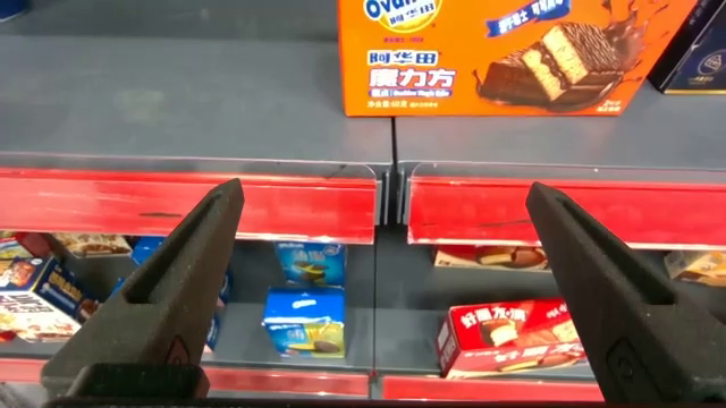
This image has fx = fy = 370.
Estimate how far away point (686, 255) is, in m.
0.532
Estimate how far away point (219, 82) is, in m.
0.261
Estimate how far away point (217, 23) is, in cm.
31.9
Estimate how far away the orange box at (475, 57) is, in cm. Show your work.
True span ≈ 17.1 cm
Endpoints: (340, 57), (658, 57)
Span in pixels = 658 − 340 = 318 px
Depth = focal length × true span ÷ span in pixels = 370 × 17.1 ÷ 318 = 19.9 cm
